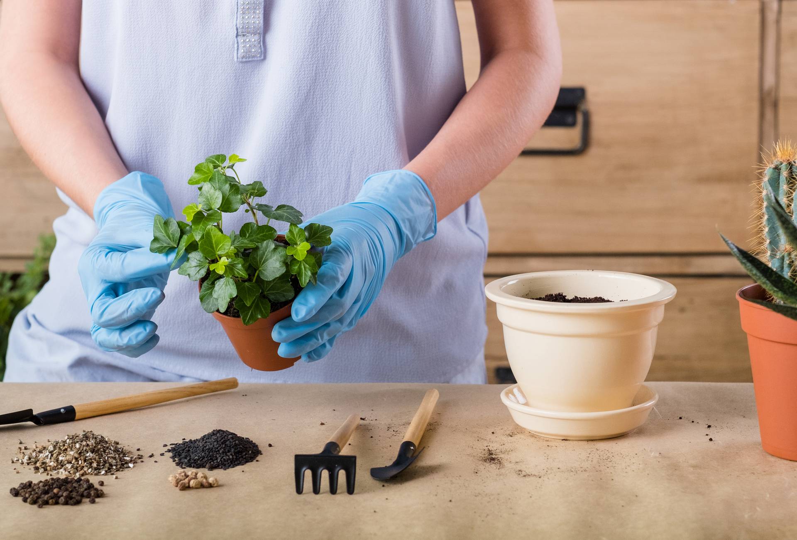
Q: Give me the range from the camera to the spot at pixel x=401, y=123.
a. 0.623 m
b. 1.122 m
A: b. 1.122 m
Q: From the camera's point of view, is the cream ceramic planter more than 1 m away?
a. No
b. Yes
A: a. No
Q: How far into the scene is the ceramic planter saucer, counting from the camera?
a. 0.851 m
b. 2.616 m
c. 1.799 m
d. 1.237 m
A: a. 0.851 m
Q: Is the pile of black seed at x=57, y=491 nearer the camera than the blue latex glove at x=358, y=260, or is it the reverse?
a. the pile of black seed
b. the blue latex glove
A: a. the pile of black seed
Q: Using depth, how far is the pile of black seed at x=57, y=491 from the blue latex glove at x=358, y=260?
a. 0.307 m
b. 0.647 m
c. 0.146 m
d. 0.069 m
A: a. 0.307 m
